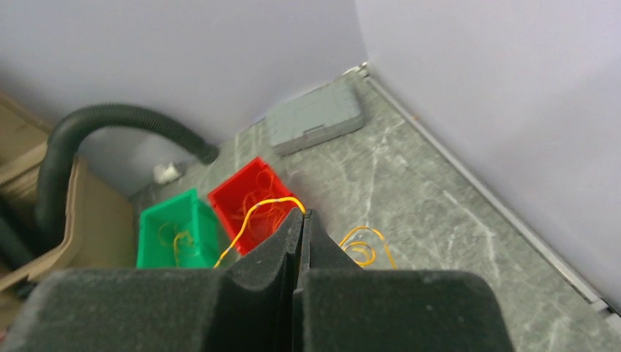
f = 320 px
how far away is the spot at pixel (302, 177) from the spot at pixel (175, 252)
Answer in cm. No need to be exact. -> 29 centimetres
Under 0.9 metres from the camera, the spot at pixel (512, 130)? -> yes
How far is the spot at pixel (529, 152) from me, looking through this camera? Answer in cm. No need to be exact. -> 41 centimetres
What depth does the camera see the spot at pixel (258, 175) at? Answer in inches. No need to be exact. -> 23 inches
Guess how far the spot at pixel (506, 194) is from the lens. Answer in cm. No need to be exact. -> 51 centimetres
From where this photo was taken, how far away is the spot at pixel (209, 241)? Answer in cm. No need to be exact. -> 56 centimetres
